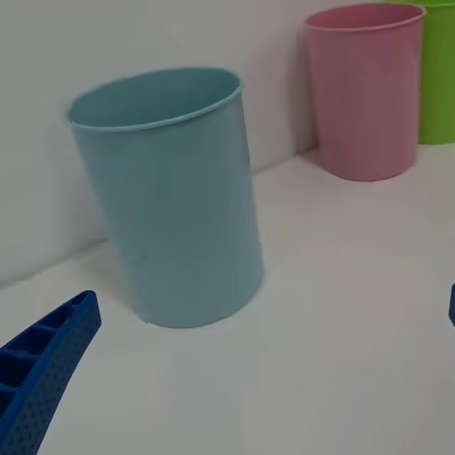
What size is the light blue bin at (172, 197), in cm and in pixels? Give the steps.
True size ≈ 26.7 cm
Edges: (150, 73), (182, 327)
Apparent size = √((182 − 150)² + (327 − 73)²) = 256 px
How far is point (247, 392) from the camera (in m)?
0.397
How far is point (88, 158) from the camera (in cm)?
39.0
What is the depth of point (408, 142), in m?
0.675
